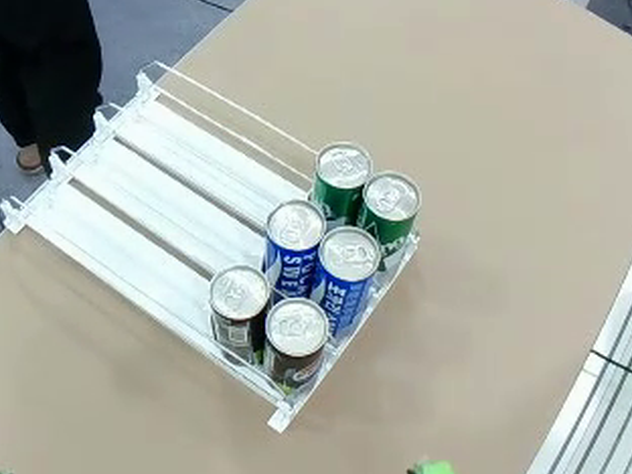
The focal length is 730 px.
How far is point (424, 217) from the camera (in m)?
0.779
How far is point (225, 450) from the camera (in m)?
0.670
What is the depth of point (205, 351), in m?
0.708
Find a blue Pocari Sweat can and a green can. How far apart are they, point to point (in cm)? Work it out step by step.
Blue Pocari Sweat can: at (294, 229), depth: about 61.6 cm
Green can: at (393, 199), depth: about 62.3 cm
Difference across the image: about 9.3 cm
Depth difference = 62.3 - 61.6 = 0.7 cm
Distance = sqrt(difference across the image^2 + depth difference^2) = sqrt(9.3^2 + 0.7^2) = 9.3 cm
